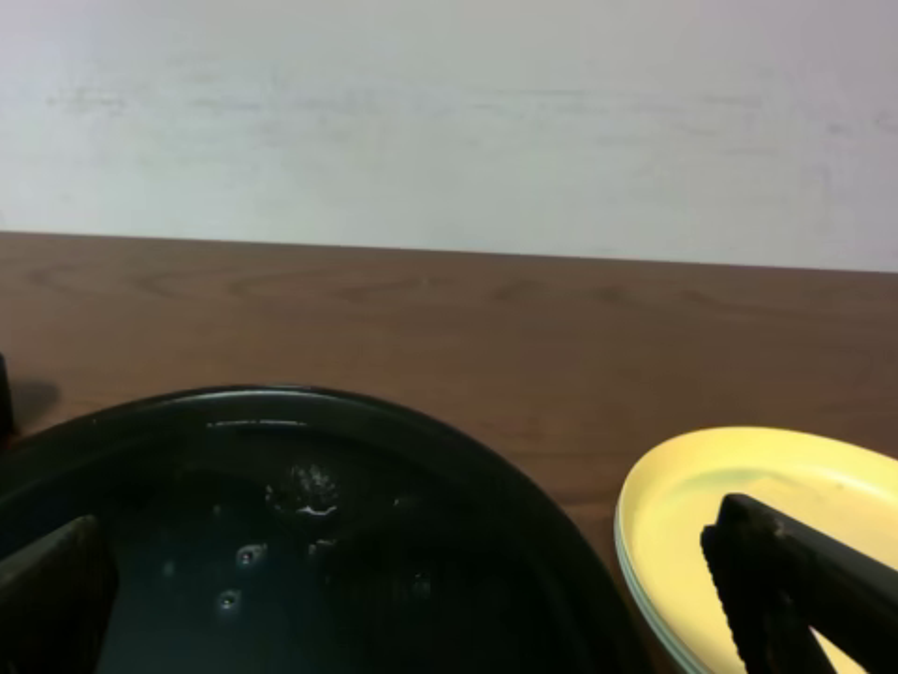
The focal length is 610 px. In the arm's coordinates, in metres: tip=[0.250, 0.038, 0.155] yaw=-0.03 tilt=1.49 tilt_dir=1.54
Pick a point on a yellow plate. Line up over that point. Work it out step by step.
Yellow plate: at (897, 513)
Going straight down, the gripper lands: below the image
Error right in the image: about 0.250 m
Error up in the image: about 0.156 m
Image right, in the arm's axes = (cos(yaw), sin(yaw)) = (cos(-0.03), sin(-0.03)) = (1.000, -0.030)
Image up, in the arm's axes = (-sin(yaw), cos(yaw)) = (0.030, 1.000)
Move = error right * image right + error up * image up = 0.250 * (1.000, -0.030) + 0.156 * (0.030, 1.000) = (0.255, 0.148) m
New position = tip + move = (0.250, 0.038) + (0.255, 0.148) = (0.505, 0.186) m
Length of the move = sqrt(0.255^2 + 0.148^2) = 0.295 m
Lined up to begin with (within 0.02 m)? 0.295 >= 0.02, so no
